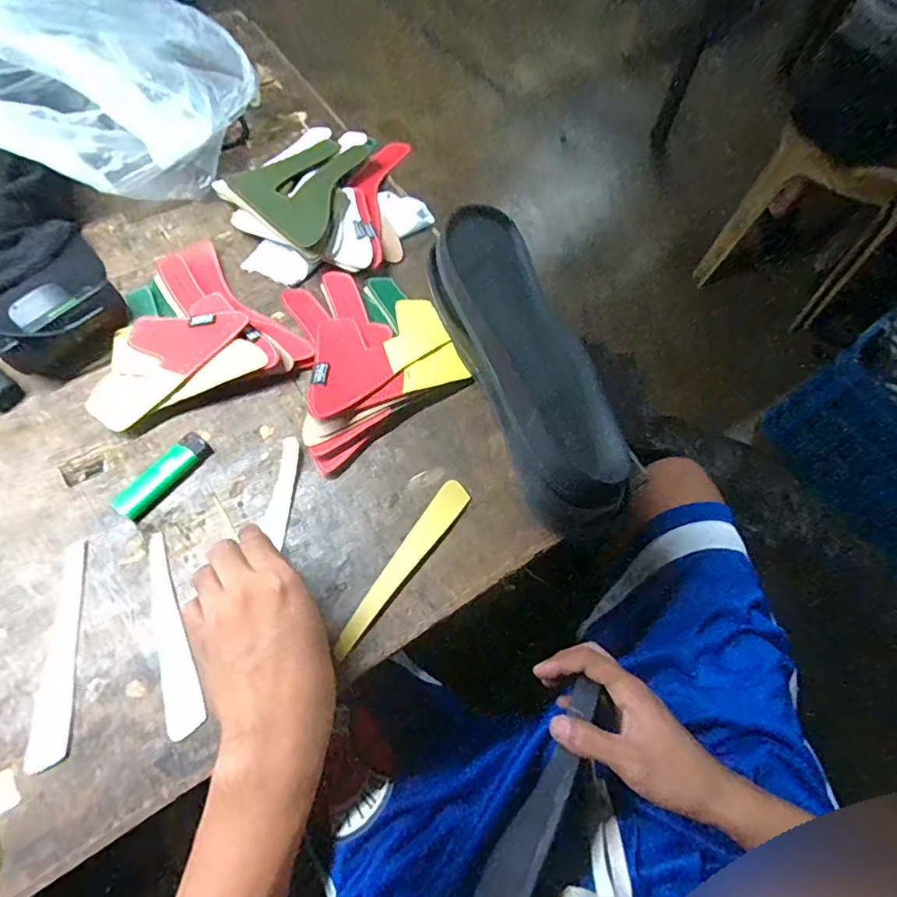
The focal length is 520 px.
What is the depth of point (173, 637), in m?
0.369
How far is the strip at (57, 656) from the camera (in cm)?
36.4
